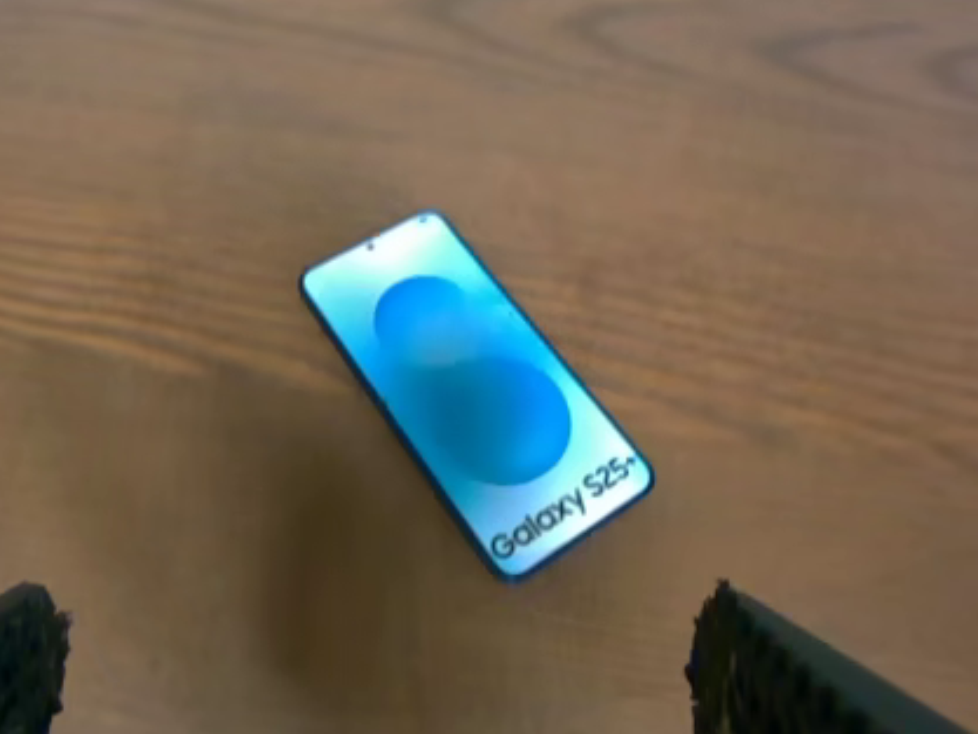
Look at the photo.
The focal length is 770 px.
Where does the phone at pixel (528, 456) sit, left or right, with respect to the gripper? Answer: right
How much more forward travel do the fingers need to be level with the phone at pixel (528, 456)? Answer: approximately 17.5 centimeters
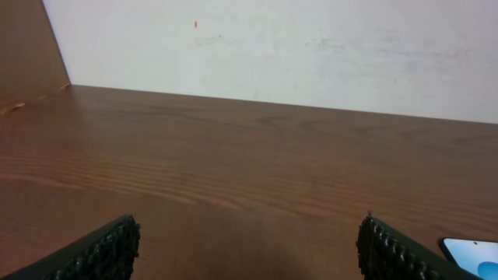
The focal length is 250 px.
Where does the phone at pixel (472, 253) sit, left or right, with respect to the gripper? Answer: right
How much more forward travel do the fingers need to be level with the phone at pixel (472, 253)? Answer: approximately 11.8 centimeters
